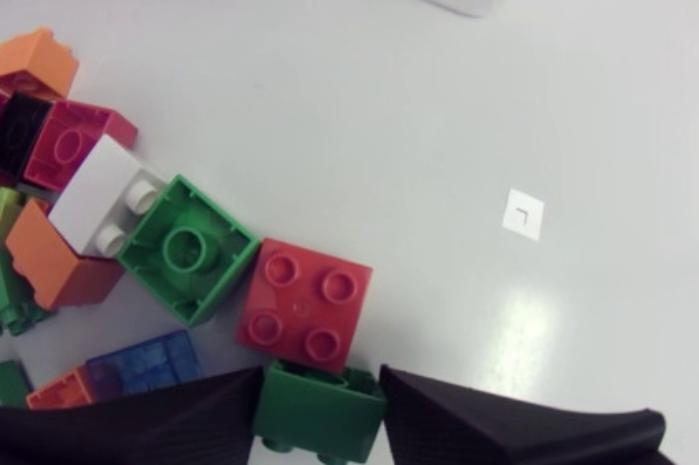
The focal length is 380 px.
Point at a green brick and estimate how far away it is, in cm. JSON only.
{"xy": [317, 412], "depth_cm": 11.3}
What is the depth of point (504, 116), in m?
0.122
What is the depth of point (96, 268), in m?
0.102
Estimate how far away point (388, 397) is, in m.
0.114
